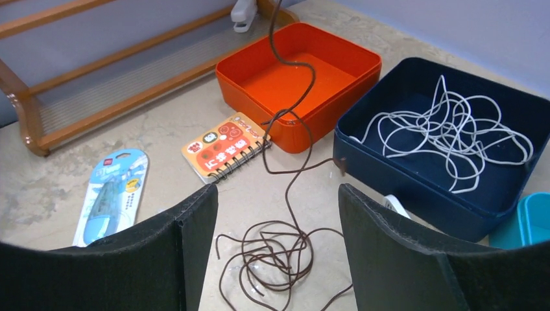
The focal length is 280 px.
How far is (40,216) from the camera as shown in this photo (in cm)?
35.7

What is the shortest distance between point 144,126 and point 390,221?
1.431ft

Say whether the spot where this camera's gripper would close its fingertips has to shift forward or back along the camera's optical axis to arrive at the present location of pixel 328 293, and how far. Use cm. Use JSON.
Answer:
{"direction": "forward", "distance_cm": 11.6}

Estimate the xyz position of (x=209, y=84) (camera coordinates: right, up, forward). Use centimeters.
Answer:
(-12.4, 13.2, 49.1)

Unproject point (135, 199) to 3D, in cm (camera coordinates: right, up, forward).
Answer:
(-18.3, -5.0, 35.3)

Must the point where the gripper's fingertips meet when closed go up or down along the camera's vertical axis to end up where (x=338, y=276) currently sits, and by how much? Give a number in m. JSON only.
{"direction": "down", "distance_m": 0.099}

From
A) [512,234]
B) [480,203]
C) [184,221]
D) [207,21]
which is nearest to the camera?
[184,221]

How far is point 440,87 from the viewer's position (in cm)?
38.5

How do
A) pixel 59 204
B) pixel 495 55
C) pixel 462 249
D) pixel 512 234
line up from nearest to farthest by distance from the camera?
pixel 462 249 < pixel 512 234 < pixel 59 204 < pixel 495 55

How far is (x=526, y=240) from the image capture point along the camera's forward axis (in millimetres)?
224

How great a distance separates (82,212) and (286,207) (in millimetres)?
258

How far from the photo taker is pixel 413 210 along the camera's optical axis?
30.2 centimetres

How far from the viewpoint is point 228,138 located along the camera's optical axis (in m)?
0.389

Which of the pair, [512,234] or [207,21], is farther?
[207,21]

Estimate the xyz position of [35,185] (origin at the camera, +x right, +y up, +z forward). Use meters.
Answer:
(-0.342, -0.036, 0.390)

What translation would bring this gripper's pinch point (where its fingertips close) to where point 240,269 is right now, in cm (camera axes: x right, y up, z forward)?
(-3.9, -9.8, 13.9)

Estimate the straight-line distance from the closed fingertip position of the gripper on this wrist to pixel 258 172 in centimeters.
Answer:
21.5

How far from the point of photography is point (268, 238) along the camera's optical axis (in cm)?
30.6

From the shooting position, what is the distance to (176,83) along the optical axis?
46.7 cm

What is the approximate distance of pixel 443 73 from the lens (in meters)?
0.370

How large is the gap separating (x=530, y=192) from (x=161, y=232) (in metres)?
0.384

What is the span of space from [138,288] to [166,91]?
1.472 ft

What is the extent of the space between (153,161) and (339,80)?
1.018 feet

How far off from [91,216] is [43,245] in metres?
0.072

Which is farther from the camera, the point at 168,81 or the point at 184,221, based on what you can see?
the point at 168,81

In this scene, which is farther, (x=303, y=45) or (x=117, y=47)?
(x=117, y=47)

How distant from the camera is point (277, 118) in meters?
0.343
